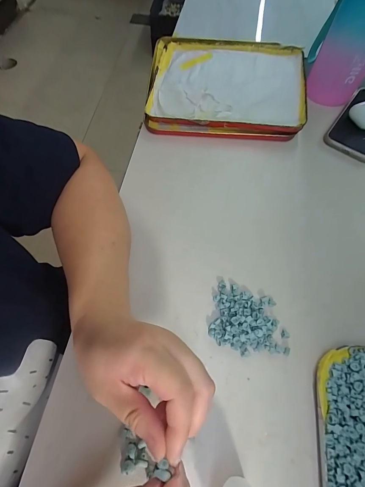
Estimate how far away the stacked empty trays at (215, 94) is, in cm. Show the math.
Opposite edges: (148, 84), (306, 93)
Actual size ≈ 26.9 cm
Apparent size = sqrt((306 - 148)^2 + (93 - 84)^2) = 158 px
Focal length ≈ 270 px
Distance from the camera = focal length * actual size / apparent size = 270 * 26.9 / 158 = 46.0 cm
